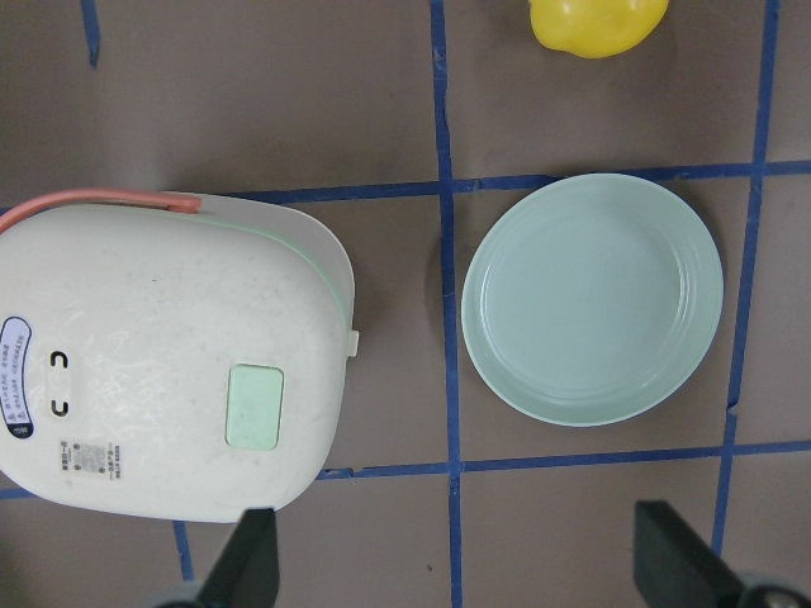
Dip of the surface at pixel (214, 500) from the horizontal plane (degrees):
15°
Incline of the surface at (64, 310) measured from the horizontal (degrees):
6°
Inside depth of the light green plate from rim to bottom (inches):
0.5 in
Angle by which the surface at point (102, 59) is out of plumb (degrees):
90°
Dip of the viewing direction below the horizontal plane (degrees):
74°
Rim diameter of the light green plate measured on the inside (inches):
7.3 in
